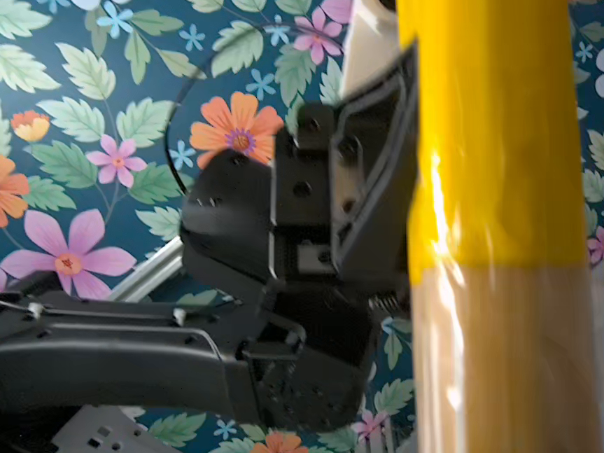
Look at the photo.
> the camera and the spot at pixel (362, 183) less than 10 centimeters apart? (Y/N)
N
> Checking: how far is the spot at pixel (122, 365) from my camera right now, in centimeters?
33.4 centimeters
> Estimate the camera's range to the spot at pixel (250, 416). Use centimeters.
31.3 centimeters
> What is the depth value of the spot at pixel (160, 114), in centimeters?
69.7 centimeters
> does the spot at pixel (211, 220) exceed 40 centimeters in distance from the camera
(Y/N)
N
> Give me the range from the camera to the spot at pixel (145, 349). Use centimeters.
32.3 centimeters
